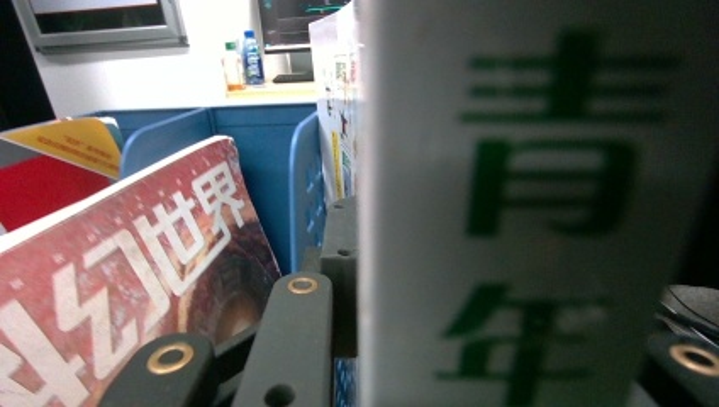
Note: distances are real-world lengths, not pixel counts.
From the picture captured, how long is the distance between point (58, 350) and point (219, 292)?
8.2cm

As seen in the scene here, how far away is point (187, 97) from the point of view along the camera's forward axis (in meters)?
1.401

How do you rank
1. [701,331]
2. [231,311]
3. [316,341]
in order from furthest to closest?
[701,331] > [231,311] > [316,341]

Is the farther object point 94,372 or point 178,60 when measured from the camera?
point 178,60

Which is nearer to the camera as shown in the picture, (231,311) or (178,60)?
(231,311)

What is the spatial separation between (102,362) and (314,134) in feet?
0.425

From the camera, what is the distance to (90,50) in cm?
136.3

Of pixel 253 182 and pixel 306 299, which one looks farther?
pixel 253 182

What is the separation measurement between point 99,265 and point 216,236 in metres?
0.070

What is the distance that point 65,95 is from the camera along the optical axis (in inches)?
56.23

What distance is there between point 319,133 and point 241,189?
0.072 meters

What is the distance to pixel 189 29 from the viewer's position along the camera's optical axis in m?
1.316

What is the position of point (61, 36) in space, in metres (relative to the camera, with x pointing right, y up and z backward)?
(-1.095, 0.616, -1.352)

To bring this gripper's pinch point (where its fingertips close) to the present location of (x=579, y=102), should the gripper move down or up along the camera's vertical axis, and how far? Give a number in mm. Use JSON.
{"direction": "up", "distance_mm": 17}

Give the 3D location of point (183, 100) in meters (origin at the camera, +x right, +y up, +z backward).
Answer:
(-0.668, 0.392, -1.406)

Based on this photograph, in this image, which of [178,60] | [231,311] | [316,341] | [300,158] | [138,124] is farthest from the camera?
[178,60]

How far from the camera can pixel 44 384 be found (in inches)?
4.29

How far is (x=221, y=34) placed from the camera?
1.327 m

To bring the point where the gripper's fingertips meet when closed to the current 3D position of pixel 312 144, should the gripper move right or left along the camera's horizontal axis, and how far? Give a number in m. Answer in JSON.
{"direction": "left", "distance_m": 0.032}

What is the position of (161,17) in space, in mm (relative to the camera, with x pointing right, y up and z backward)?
(-704, 665, -1310)

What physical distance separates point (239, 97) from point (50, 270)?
4.563ft

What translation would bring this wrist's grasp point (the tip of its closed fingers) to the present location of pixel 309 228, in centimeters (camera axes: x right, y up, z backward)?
(-3.3, -0.6, -7.3)

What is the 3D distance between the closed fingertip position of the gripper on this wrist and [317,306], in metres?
0.042

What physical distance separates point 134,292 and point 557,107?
158 mm

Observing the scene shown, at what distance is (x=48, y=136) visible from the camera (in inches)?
7.90

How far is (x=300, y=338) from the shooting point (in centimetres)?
6.8

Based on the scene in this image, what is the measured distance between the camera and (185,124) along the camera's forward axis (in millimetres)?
217
